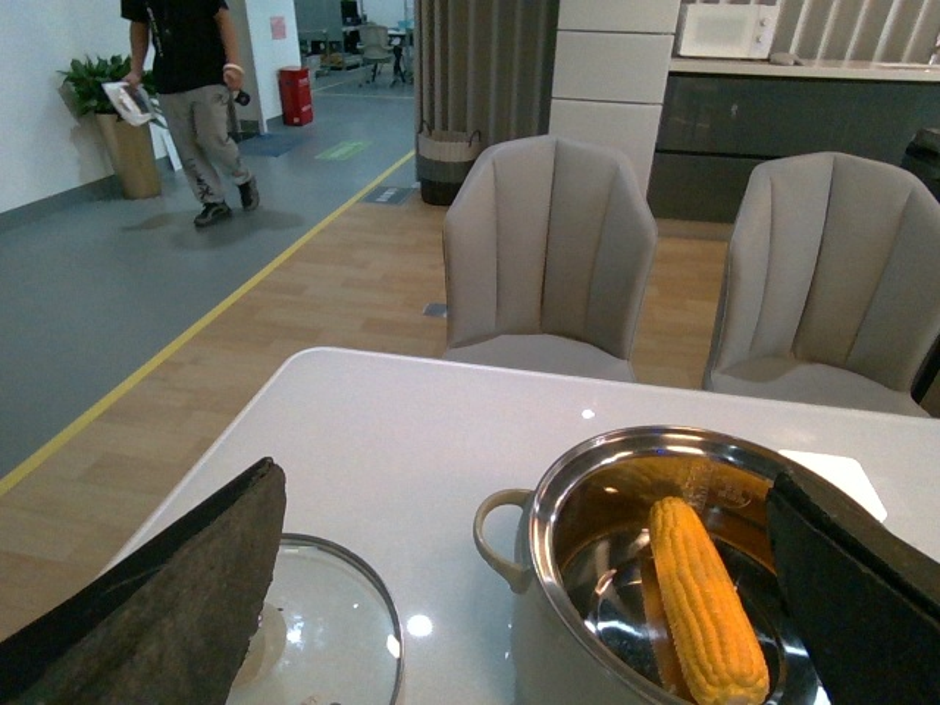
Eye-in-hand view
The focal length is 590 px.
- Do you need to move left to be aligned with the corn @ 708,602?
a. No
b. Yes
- a
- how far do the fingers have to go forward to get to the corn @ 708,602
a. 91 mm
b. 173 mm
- b
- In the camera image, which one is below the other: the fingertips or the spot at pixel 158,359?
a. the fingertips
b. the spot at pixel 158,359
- a
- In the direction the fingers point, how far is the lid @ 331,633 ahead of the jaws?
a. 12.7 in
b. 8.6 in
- b
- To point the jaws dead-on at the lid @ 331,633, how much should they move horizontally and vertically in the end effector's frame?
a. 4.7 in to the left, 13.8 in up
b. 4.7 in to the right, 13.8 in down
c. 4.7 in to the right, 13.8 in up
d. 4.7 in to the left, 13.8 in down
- d
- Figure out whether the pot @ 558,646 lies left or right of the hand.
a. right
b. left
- a
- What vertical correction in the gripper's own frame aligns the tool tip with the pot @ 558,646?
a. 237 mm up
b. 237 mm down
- b
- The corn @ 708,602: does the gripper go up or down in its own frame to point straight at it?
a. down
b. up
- a
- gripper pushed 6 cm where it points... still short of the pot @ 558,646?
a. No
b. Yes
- b
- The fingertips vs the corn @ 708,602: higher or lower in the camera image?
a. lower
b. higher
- b
